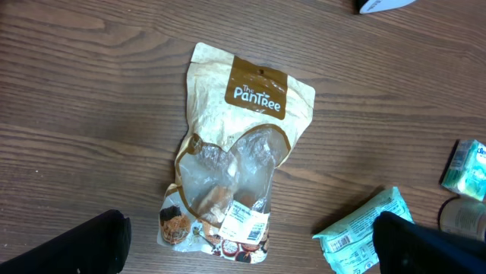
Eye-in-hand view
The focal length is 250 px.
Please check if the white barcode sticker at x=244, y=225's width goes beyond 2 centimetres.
Yes.
